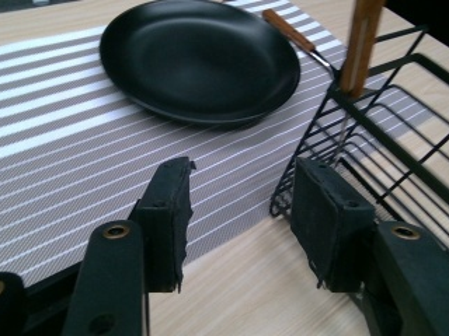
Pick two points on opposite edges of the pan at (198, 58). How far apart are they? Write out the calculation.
True span ≈ 20.4 cm
Opposite edges: (101, 62), (298, 62)
Apparent span = 298 − 101 = 197 px
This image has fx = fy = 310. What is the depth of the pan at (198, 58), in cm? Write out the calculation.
Depth = focal length × true span ÷ apparent span = 310 × 20.4 ÷ 197 = 32.1 cm
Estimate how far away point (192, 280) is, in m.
0.213
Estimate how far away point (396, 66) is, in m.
0.173
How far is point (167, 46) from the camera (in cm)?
34.4
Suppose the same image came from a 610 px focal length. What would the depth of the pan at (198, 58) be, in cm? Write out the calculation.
Depth = focal length × true span ÷ apparent span = 610 × 20.4 ÷ 197 = 63.2 cm
